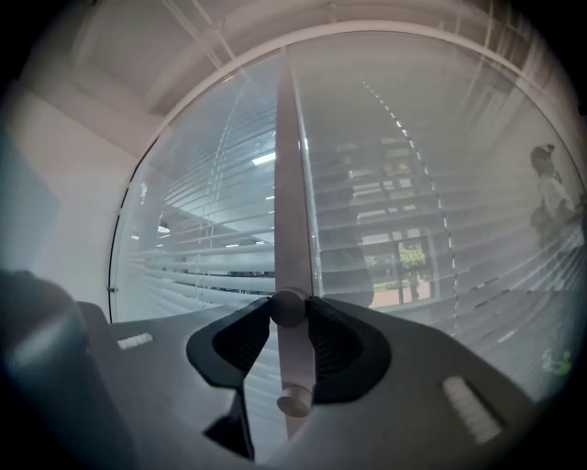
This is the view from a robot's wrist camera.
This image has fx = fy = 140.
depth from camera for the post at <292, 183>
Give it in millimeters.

Roughly 149 millimeters.

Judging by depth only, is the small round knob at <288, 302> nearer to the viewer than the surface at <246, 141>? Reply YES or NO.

YES

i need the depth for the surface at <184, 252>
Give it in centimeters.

Around 24.5 centimeters.

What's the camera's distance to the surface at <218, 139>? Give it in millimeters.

Depth: 303 millimeters.

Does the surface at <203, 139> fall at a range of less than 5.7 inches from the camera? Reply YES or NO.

NO

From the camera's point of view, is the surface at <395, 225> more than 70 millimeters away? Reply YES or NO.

YES

